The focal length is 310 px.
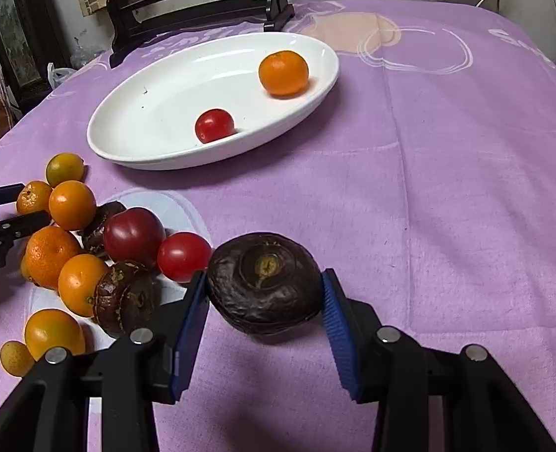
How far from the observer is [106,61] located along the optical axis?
20.25 inches

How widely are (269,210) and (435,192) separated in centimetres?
10.6

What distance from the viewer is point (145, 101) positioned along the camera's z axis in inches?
12.42

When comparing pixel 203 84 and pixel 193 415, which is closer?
pixel 193 415

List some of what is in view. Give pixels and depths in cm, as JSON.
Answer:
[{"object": "dark brown wrinkled fruit", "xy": [264, 288], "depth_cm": 11.1}]

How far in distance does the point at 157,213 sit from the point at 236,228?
0.064 meters

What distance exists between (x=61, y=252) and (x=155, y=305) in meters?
0.079

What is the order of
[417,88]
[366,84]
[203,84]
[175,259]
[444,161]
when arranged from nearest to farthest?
[175,259] → [444,161] → [417,88] → [366,84] → [203,84]

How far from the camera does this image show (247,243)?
12.3cm

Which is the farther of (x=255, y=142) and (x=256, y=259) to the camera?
(x=255, y=142)

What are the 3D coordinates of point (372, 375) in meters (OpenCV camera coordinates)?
(0.025, 0.040, 0.071)

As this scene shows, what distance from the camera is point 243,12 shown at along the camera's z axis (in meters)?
0.436

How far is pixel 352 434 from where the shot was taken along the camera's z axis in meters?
0.104

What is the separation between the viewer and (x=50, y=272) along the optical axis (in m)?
0.155

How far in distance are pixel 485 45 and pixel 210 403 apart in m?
0.476

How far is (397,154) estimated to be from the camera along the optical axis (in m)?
0.201

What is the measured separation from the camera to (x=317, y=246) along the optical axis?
0.555 ft

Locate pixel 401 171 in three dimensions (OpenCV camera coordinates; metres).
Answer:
(0.083, -0.035, 0.191)
